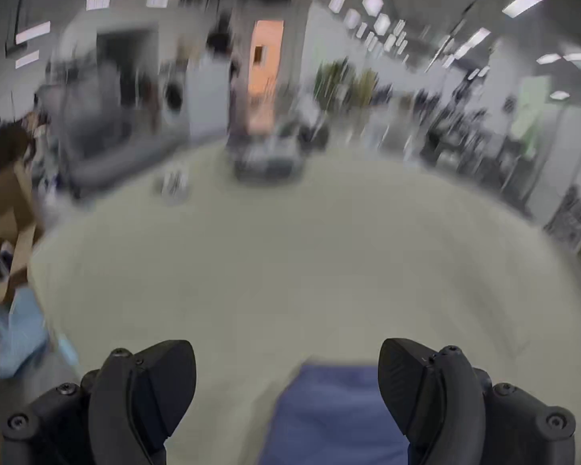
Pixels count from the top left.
Distance between the spot at 277,354 and the spot at 140,211 please
Use inches. Digits only. 19.8
Distance between the spot at 263,390 and the spot at 451,219 please
Use inches. Digits only. 27.2
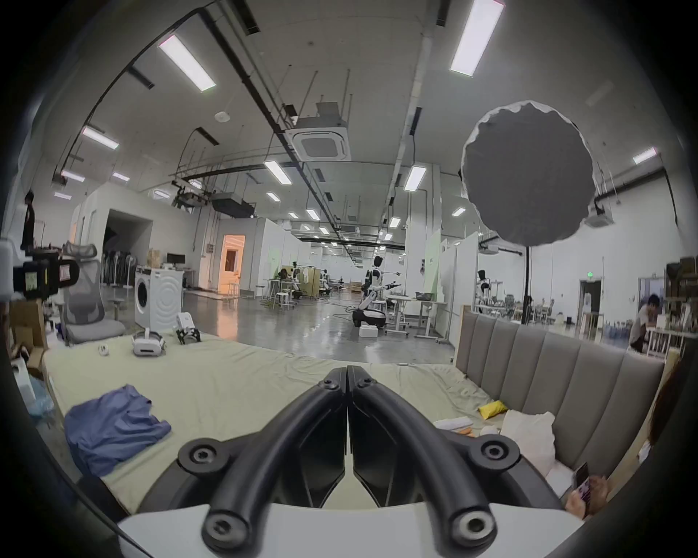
Distance between the spot at 314,210 and the spot at 452,168 please
Use inches. Digits only. 212.6
Distance between the spot at 373,109 and the spot at 452,189 please
Use inches. Digits only. 163.2
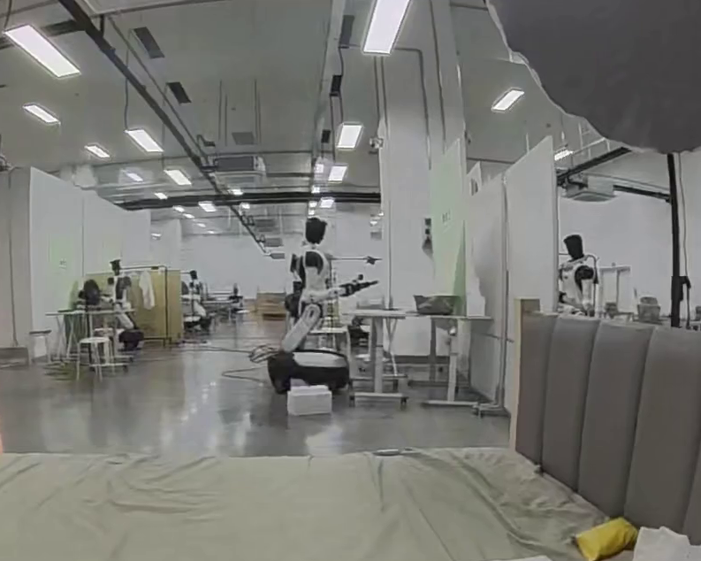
Distance between the spot at 537,158 and the spot at 6,353 please
Use inches. Digits only. 274.7
Distance between the spot at 141,39 and the spot at 479,42 please
Use inches. Digits only. 197.5
